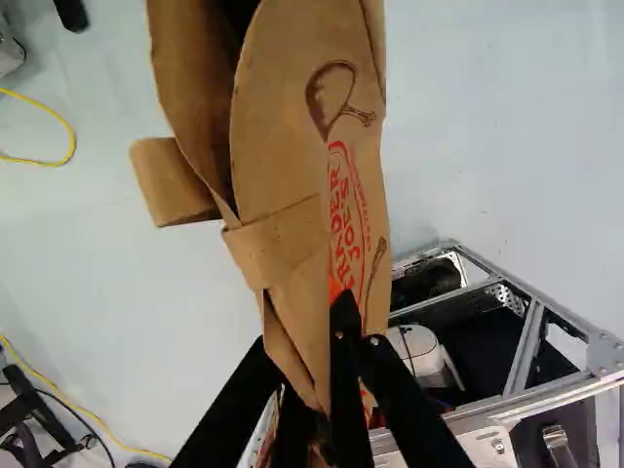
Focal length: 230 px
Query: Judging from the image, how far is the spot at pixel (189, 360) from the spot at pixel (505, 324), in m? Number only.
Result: 1.135
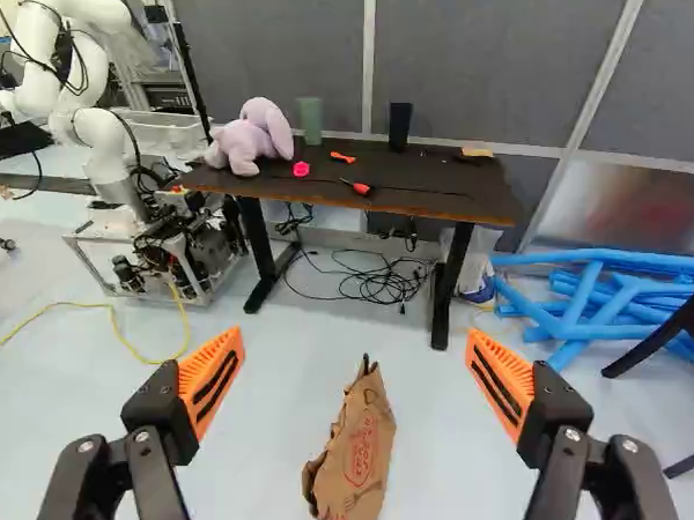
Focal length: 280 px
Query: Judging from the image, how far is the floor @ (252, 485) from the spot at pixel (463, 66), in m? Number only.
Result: 1.584
